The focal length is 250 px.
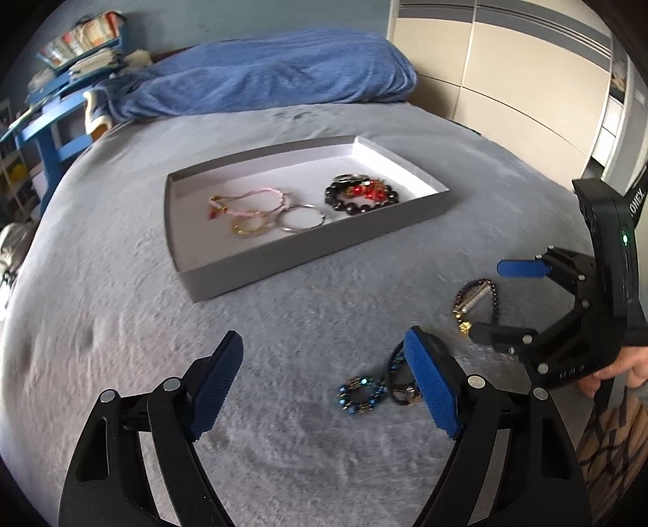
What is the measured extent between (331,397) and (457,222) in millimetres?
253

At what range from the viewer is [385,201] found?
0.280m

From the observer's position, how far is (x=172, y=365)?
0.450ft

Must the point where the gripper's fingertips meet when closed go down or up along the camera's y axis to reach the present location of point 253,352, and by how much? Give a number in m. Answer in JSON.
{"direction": "down", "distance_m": 0.020}

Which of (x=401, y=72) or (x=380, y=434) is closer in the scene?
(x=380, y=434)

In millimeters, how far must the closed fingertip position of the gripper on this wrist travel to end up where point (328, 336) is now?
36

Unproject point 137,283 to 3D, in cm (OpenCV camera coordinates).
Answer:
(-17.0, 1.4, 17.9)

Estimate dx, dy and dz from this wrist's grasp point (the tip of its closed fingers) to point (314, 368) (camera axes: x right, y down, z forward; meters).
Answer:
(-0.006, 0.028, 0.018)

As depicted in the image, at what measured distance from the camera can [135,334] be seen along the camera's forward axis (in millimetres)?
147

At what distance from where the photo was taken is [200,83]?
2.115 feet

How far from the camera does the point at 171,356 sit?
5.57 inches

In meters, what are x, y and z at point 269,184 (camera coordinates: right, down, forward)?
(-0.069, -0.105, 0.298)

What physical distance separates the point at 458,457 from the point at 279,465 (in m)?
0.105

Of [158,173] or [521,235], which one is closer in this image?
[521,235]

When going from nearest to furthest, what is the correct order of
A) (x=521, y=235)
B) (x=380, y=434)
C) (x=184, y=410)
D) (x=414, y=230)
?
1. (x=184, y=410)
2. (x=380, y=434)
3. (x=414, y=230)
4. (x=521, y=235)

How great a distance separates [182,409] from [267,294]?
0.413 feet

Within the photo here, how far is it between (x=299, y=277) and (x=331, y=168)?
0.207 meters

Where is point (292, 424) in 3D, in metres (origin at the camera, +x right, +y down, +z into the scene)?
(-0.018, 0.089, 0.122)

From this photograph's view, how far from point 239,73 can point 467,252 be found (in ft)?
3.090

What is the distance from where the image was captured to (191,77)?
0.626 meters

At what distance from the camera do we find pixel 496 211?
31.2 centimetres

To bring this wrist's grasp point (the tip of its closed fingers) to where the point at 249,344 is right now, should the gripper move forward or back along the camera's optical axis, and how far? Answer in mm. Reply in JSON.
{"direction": "forward", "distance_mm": 25}

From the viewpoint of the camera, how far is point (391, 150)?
0.436m

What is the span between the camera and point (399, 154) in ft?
1.391

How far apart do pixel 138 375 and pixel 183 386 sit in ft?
0.351

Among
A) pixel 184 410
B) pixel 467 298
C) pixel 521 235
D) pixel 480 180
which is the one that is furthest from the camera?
pixel 480 180

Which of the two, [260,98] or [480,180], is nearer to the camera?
[480,180]
